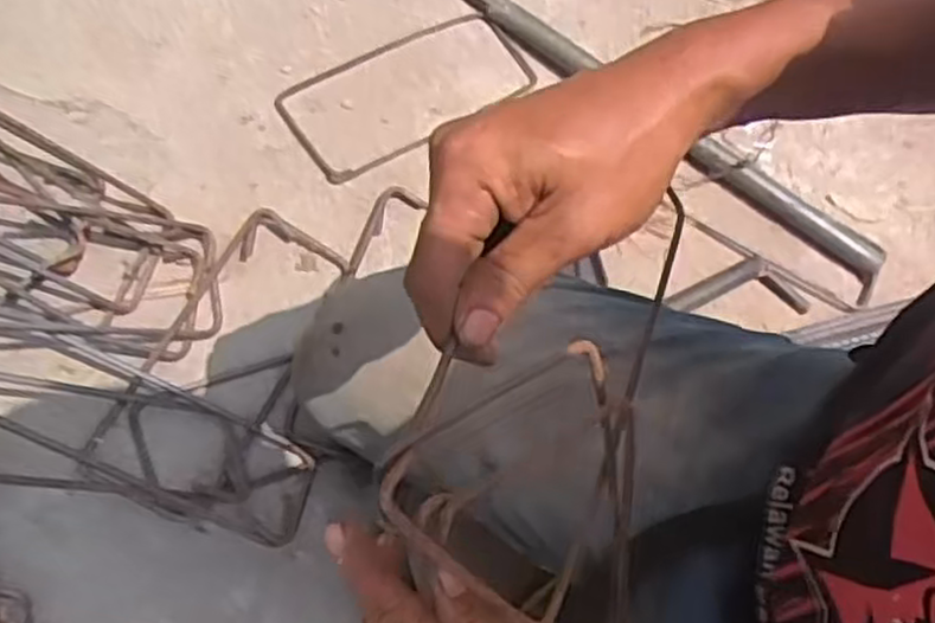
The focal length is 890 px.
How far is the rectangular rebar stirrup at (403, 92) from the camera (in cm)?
85.2
